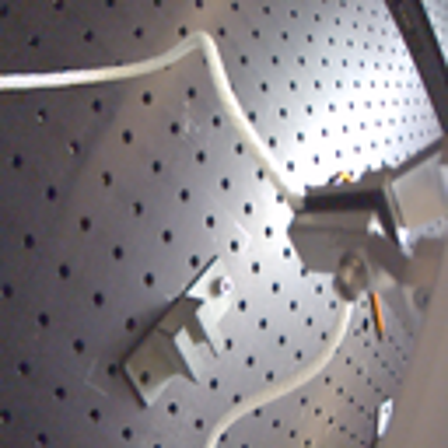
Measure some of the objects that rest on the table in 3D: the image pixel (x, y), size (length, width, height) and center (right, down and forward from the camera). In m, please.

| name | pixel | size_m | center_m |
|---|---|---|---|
| gray metal bracket | [169, 348] | [0.088, 0.032, 0.029] | [-0.021, 0.054, 0.233] |

